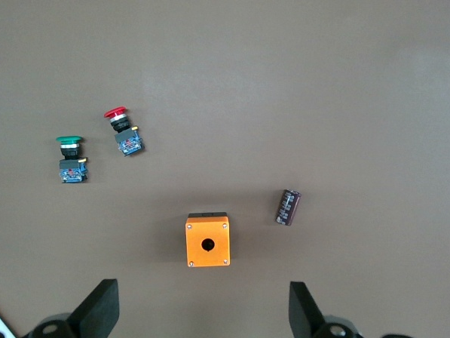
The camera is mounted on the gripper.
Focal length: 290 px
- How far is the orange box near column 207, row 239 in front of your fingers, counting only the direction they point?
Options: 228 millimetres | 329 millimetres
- 329 millimetres
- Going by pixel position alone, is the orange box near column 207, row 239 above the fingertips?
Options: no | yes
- yes
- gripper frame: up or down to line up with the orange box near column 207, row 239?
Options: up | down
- down
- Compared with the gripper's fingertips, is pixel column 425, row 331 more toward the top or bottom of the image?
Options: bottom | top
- bottom
